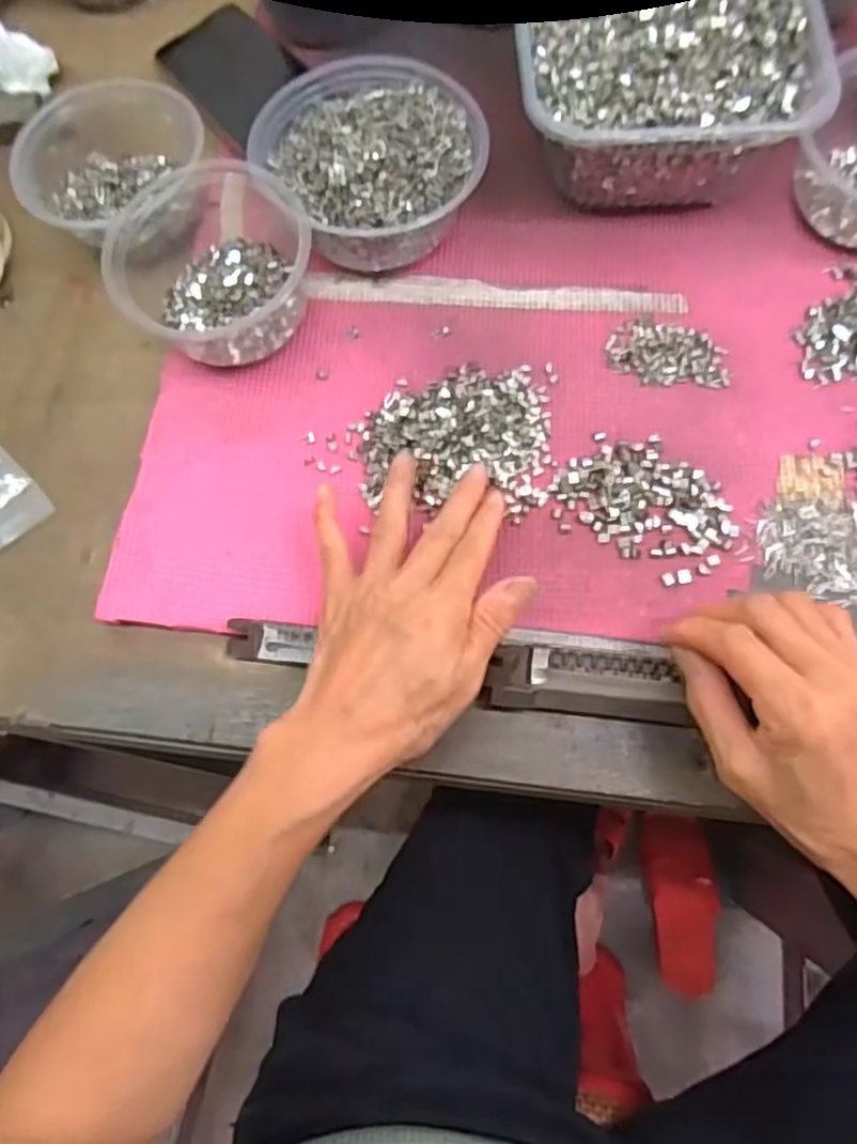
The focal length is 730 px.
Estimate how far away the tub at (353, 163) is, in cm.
45.1
